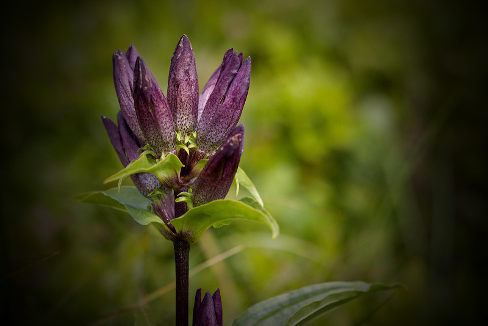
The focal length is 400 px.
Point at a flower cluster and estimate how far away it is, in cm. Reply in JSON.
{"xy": [180, 125], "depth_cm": 14.8}
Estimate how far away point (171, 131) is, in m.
0.14
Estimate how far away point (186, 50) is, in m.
0.14
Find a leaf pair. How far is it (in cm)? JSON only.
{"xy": [188, 219], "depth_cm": 13.9}
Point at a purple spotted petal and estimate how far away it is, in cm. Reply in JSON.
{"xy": [224, 101], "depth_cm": 14.7}
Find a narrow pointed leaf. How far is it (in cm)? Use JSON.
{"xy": [222, 215], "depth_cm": 13.7}
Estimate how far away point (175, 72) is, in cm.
14.4
